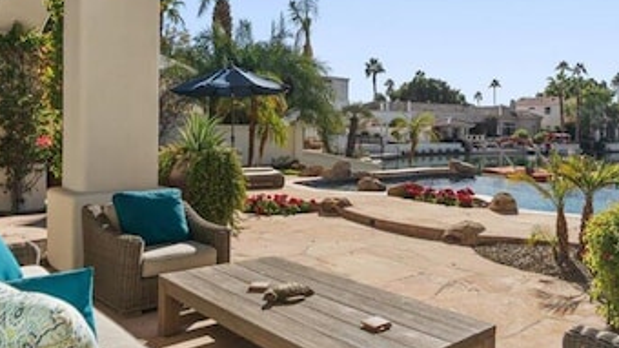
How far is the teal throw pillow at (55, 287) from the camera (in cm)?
215.9
